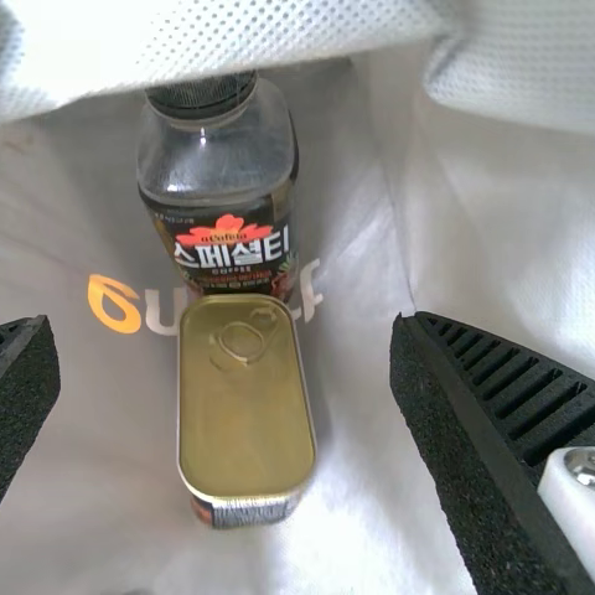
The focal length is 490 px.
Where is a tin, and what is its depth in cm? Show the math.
Pixel: (246, 415)
Endpoints: (246, 294), (246, 526)
Size in the image = 526 - 294 = 232 px
Real size ≈ 10.7 cm
Depth = focal length · real size / size in the image = 490 · 10.7 / 232 = 22.6 cm
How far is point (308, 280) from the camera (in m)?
0.297
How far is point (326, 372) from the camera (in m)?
0.270
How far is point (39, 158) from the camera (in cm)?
35.9
